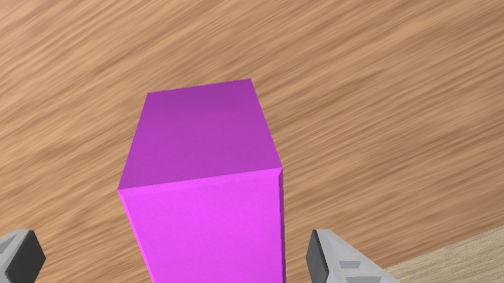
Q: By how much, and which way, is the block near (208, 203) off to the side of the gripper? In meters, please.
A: right: 0.012
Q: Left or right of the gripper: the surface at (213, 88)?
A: right
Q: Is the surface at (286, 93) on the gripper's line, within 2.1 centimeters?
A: no
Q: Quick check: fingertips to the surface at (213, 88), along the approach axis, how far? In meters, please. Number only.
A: 0.047
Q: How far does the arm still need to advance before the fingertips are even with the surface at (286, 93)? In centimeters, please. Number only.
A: 5.4
